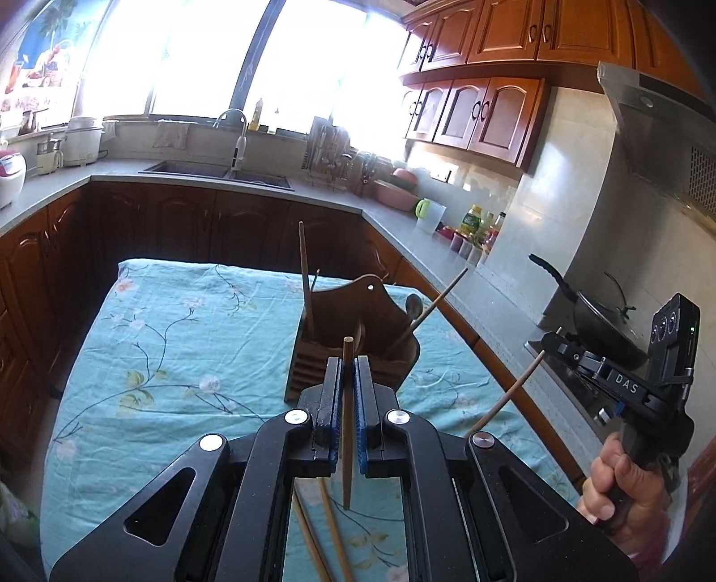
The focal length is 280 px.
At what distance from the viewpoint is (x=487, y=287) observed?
2.945ft

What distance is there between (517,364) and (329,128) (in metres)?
1.486

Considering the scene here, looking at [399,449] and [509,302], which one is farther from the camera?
[509,302]

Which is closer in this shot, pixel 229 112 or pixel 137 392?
pixel 137 392

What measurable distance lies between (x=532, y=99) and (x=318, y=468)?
122.4cm

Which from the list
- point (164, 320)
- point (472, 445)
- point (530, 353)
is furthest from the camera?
point (530, 353)

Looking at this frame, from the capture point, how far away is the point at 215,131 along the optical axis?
1330 mm

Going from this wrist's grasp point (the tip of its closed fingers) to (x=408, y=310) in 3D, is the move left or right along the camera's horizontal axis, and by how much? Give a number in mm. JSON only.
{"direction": "right", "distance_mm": 86}

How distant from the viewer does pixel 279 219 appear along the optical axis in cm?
125.1

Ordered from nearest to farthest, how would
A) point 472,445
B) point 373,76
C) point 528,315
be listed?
point 472,445
point 528,315
point 373,76

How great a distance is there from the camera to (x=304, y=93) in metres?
1.511

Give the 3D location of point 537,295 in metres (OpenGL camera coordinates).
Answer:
(0.649, -0.004, -0.768)

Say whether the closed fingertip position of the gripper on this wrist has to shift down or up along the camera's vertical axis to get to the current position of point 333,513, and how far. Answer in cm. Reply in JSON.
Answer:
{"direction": "down", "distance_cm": 20.6}

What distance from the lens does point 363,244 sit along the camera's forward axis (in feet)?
4.246

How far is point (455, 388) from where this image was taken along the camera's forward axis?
472 millimetres

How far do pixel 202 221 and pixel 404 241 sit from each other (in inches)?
35.77

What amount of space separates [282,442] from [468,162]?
1.689m

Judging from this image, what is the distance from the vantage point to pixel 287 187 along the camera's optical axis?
1.280 meters

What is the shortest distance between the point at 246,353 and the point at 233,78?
1870 millimetres

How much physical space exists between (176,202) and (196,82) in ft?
3.406

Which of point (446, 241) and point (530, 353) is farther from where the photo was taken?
point (446, 241)

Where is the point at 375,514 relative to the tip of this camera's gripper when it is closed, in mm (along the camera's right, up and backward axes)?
(35, -218, -111)

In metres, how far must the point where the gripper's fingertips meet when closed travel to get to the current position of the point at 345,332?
0.226

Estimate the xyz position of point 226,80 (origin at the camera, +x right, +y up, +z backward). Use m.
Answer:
(-0.785, 1.422, -1.305)

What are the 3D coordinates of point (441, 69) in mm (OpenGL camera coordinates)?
(501, 1154, -1007)

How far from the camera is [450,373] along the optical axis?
1.671ft

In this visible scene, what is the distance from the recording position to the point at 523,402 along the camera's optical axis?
476mm
